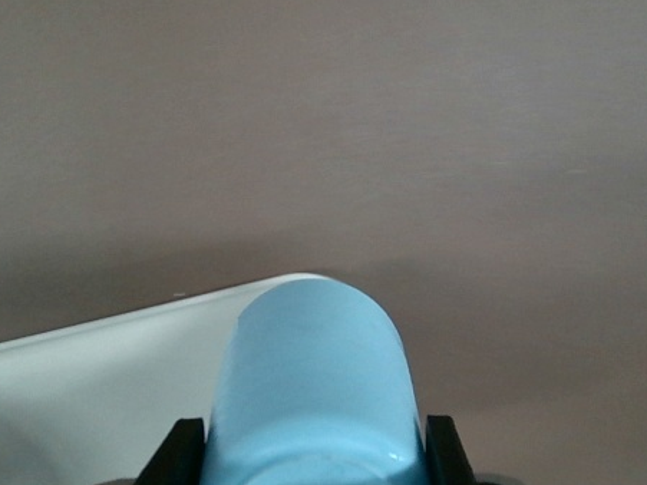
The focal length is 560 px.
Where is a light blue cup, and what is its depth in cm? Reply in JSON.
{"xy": [314, 484], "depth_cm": 12.2}
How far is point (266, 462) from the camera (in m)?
0.122
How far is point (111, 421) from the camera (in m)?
0.247
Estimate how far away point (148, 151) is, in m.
0.241
